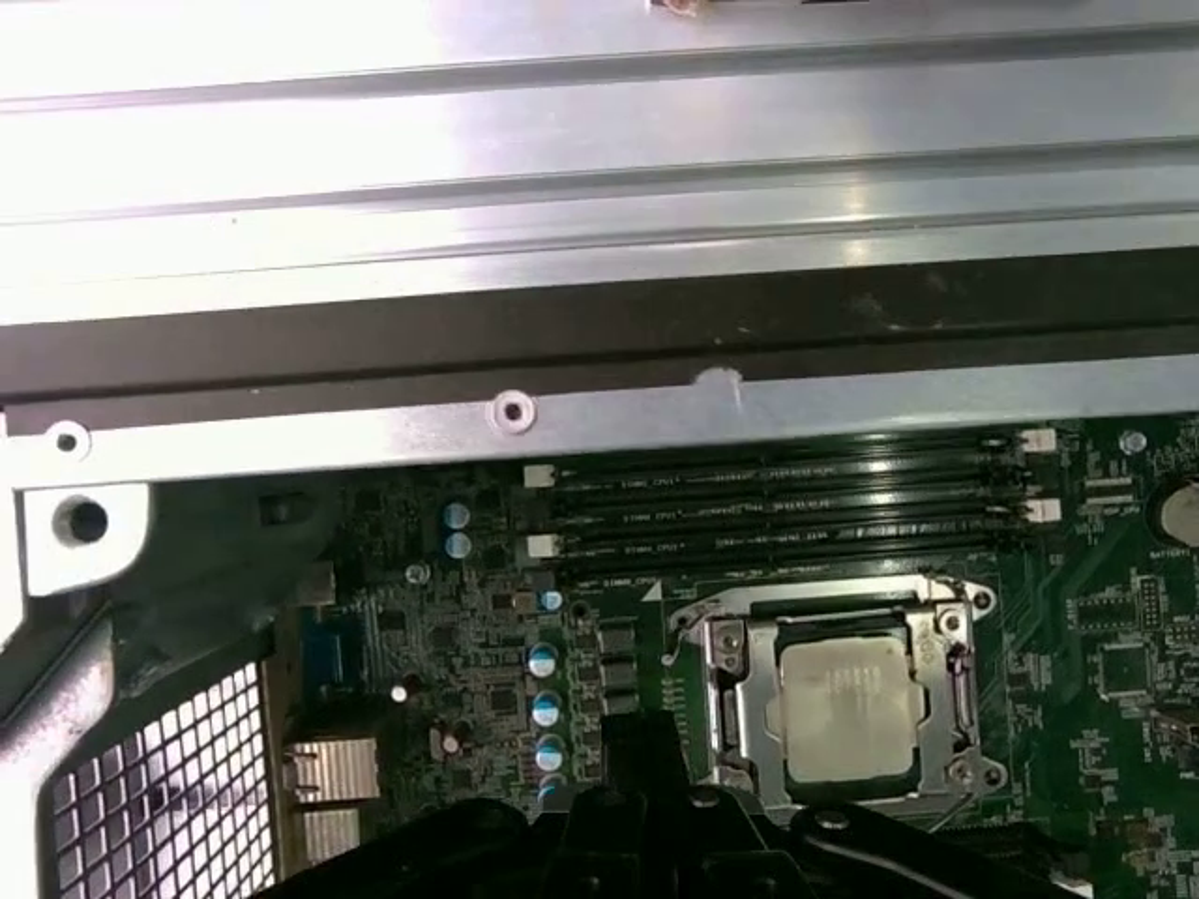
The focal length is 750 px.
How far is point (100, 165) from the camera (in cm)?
25.2
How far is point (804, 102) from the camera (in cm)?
25.6
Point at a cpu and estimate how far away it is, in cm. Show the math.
Pixel: (849, 701)
Edges: (843, 637), (858, 780)
Size in the image = √((858 − 843)² + (780 − 637)²) = 144 px
Real size ≈ 4.4 cm
Distance = focal length × real size / size in the image = 750 × 4.4 / 144 = 22.9 cm
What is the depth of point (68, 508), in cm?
8.5
